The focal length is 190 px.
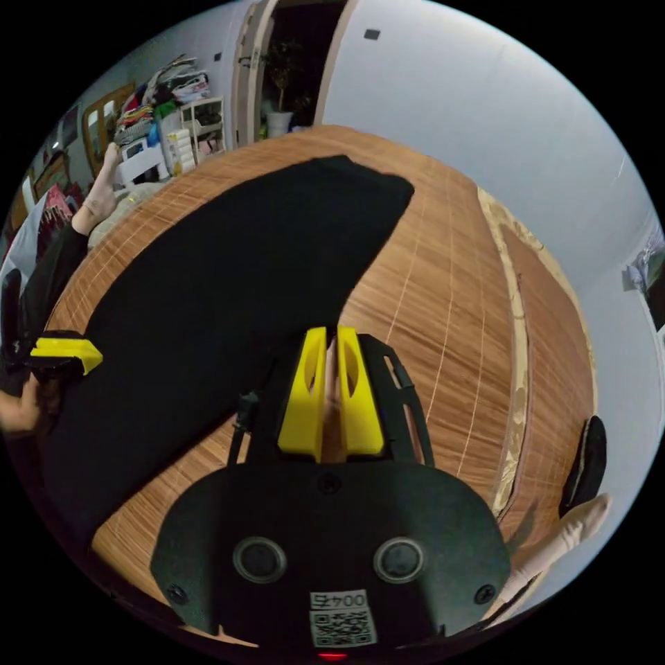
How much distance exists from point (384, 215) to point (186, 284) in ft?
1.00

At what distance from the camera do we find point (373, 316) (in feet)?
0.70

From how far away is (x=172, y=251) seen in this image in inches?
7.07

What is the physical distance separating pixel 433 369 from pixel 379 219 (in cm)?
24.2

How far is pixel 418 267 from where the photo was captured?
260mm

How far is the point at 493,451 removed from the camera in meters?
0.17

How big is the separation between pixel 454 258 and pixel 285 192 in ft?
1.00

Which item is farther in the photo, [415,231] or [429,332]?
[415,231]

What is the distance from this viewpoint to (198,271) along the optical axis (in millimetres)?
177

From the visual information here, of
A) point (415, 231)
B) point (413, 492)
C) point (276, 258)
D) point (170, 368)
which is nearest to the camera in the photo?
point (413, 492)

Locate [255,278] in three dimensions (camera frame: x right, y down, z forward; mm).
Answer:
(-82, -63, 188)

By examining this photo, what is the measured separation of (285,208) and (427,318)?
24.3cm

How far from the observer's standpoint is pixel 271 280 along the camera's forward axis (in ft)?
0.63

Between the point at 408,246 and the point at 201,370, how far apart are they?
1.041ft

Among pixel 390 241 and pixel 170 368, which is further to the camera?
pixel 390 241

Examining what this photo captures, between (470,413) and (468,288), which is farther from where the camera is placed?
(468,288)

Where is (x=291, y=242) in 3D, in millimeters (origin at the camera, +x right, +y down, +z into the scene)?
(-51, -116, 215)

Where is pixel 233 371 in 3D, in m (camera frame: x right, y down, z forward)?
(-0.087, 0.028, 0.153)

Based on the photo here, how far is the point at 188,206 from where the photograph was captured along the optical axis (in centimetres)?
25.4

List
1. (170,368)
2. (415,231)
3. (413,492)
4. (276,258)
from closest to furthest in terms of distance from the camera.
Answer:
1. (413,492)
2. (170,368)
3. (276,258)
4. (415,231)

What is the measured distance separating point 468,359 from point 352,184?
353 mm

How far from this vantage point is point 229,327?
165 millimetres

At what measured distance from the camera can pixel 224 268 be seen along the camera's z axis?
18.5 cm
